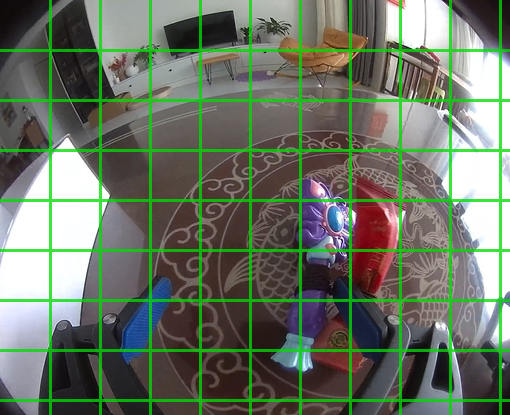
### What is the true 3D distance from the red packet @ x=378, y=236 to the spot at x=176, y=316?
6.0 in

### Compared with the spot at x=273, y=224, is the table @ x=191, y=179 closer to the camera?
No

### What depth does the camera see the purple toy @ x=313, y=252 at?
4.8 in

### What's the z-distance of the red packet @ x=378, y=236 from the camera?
4.0 in

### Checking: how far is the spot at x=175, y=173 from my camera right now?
8.7 in

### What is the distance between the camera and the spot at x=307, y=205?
5.1 in

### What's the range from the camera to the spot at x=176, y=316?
5.2 in

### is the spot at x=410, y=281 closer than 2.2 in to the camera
No

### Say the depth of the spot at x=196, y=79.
77.0 in

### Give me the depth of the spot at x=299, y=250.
6.0 in

